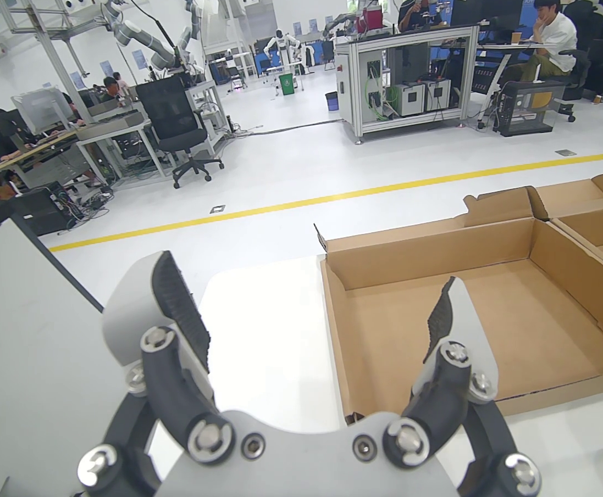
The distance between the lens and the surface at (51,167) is 10.1 feet.
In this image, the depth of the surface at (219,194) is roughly 8.7 feet.
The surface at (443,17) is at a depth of 9.2 feet.
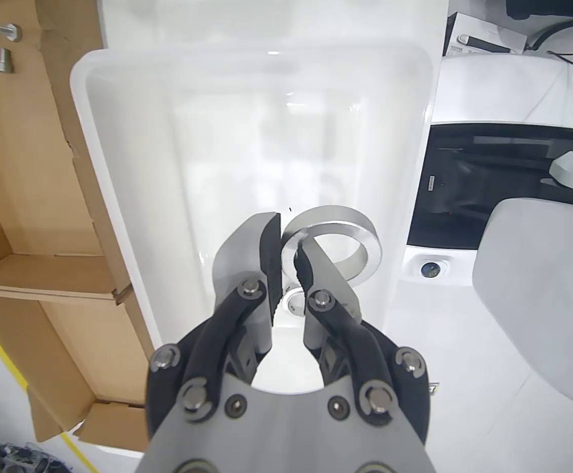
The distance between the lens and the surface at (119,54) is 0.7 feet.
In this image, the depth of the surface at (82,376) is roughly 1.3 feet.
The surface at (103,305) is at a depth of 0.8 feet.
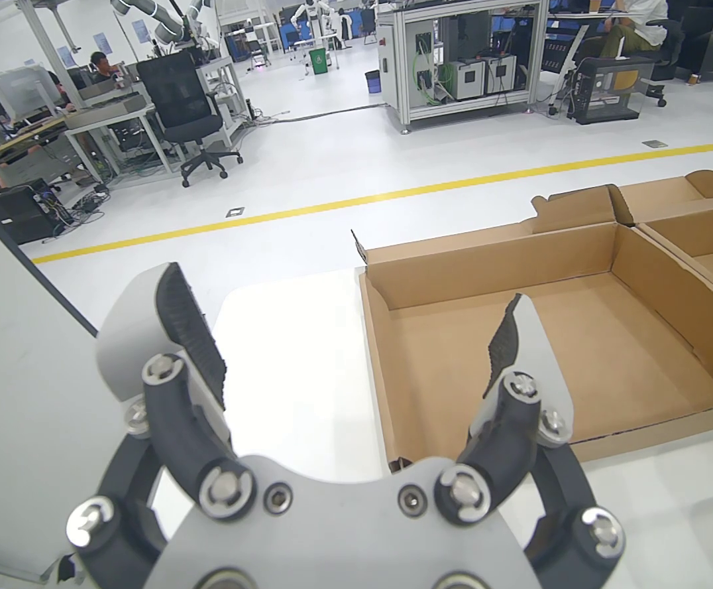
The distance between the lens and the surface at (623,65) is 7.4 feet.
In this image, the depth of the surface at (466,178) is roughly 7.0 feet.
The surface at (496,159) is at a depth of 7.4 feet.
